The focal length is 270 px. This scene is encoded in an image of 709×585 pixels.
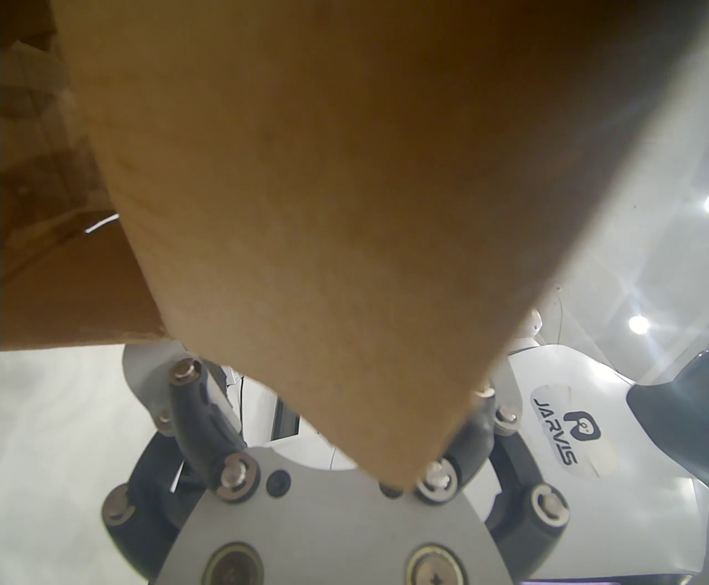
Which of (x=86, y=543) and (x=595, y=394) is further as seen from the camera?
(x=595, y=394)

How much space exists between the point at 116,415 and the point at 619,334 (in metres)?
4.67

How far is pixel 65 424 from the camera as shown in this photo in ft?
0.67

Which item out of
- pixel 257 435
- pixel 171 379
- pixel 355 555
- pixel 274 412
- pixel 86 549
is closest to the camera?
pixel 355 555

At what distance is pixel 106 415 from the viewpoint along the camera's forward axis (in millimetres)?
243

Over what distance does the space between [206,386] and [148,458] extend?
0.091 feet

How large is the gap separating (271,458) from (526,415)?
0.34 metres

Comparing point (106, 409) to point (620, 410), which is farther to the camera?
point (620, 410)

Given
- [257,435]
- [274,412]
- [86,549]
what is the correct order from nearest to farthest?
[86,549] → [257,435] → [274,412]

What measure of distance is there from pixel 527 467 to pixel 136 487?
4.08 inches

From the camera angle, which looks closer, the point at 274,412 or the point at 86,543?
the point at 86,543

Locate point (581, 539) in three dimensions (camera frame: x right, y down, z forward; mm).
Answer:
(227, 227, 217)

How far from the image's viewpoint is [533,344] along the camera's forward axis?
417mm

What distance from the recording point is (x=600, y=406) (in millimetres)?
274

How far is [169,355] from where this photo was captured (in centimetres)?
8.1

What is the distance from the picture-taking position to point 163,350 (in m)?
0.08

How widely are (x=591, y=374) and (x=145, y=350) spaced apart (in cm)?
45.2

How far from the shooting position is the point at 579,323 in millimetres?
3378

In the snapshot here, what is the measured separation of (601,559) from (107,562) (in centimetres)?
45.2

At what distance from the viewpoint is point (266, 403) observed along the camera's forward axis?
6.114 feet

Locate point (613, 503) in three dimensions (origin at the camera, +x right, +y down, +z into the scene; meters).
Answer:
(0.256, 0.192, 0.216)

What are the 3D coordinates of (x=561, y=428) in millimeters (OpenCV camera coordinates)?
(235, 138, 265)

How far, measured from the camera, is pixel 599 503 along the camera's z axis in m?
0.22
